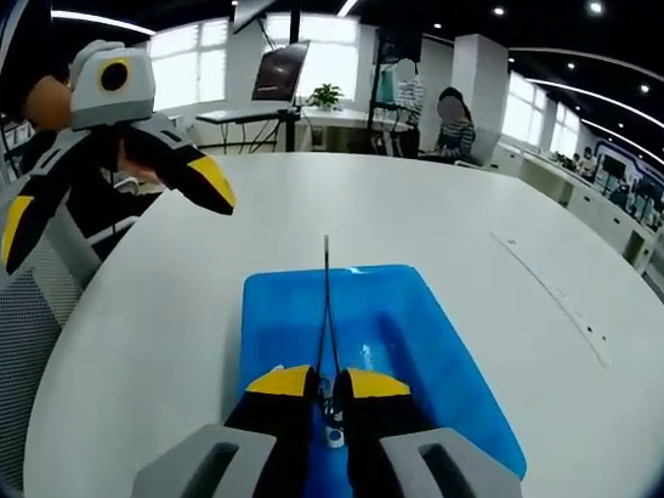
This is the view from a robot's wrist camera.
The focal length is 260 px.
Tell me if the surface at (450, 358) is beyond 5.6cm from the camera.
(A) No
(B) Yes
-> (B) Yes
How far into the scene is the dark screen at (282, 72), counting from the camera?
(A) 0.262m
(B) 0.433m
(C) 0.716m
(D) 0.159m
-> (C) 0.716m
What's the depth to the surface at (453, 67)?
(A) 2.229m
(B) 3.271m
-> (B) 3.271m
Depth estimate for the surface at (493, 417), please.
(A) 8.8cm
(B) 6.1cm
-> (A) 8.8cm
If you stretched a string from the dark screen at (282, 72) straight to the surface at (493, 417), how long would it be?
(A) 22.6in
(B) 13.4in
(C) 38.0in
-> (C) 38.0in
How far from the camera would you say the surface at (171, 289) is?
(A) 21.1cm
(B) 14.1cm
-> (A) 21.1cm
